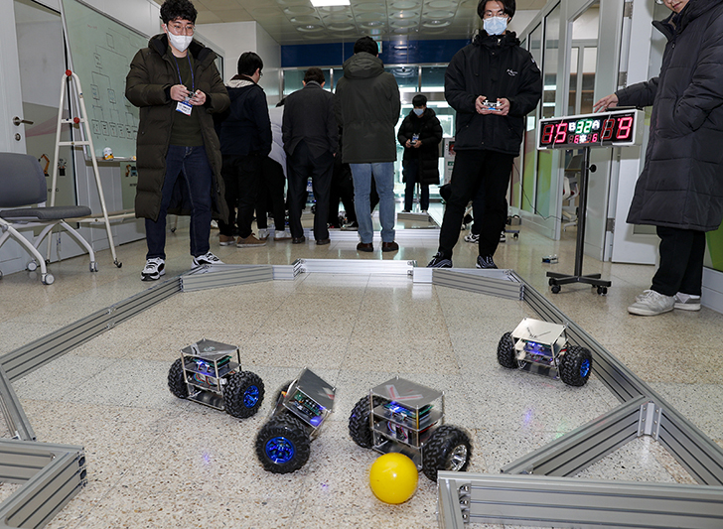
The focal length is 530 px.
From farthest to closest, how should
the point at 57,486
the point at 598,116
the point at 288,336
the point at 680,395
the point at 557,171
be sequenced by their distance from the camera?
the point at 557,171, the point at 598,116, the point at 288,336, the point at 680,395, the point at 57,486

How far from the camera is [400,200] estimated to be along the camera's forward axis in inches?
472

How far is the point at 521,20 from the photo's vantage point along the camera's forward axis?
8.88m

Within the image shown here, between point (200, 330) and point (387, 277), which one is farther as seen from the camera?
point (387, 277)

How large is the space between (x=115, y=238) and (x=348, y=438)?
419cm

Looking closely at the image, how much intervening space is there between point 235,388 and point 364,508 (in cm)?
49

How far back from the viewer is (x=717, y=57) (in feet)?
7.05

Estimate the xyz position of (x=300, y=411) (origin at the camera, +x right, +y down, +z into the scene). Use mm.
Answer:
(-148, 356, 1276)

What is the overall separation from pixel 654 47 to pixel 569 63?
1419 millimetres

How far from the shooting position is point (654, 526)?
101 centimetres

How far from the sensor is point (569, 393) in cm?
163

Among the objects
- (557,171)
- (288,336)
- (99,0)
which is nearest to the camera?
(288,336)

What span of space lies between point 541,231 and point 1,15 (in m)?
5.08

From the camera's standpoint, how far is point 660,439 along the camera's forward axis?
1.36 meters

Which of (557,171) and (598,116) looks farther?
(557,171)

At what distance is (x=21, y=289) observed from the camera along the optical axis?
3.08 metres

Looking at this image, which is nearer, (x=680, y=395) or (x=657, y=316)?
(x=680, y=395)

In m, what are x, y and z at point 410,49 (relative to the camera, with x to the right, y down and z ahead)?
(1.04, -4.54, 11.11)

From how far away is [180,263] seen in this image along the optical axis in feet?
12.7

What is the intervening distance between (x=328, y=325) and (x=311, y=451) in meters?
1.07

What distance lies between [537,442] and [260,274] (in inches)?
88.5

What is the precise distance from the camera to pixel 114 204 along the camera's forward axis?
483cm

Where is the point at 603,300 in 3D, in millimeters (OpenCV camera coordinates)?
(1289, 191, 2811)
